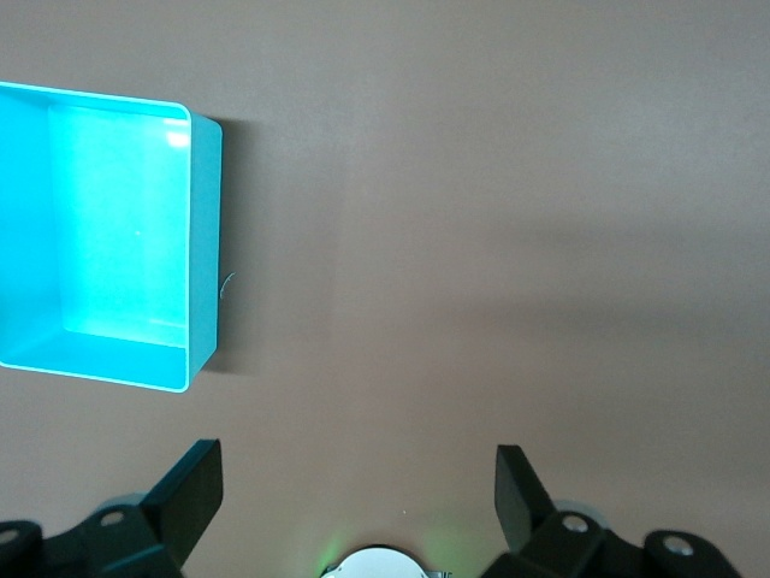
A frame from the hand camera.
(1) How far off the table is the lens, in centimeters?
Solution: 58.5cm.
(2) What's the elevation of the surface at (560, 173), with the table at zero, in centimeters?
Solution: 0.0cm.
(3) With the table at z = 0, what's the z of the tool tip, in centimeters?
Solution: 44.4cm.
